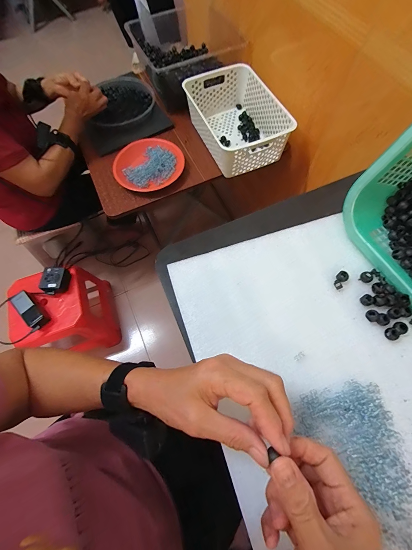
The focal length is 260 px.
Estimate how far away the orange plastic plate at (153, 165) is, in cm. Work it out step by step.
Edges: (112, 165), (185, 165)
Actual size ~ 20.5 cm
Size in the image = 185 - 112 = 73 px
Depth = focal length * actual size / size in the image = 260 * 20.5 / 73 = 73.0 cm
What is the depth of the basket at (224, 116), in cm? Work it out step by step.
Edges: (213, 70), (269, 164)
Actual size ~ 31.2 cm
Size in the image = sqrt((269 - 213)**2 + (164 - 70)**2) = 109 px
Depth = focal length * actual size / size in the image = 260 * 31.2 / 109 = 74.4 cm
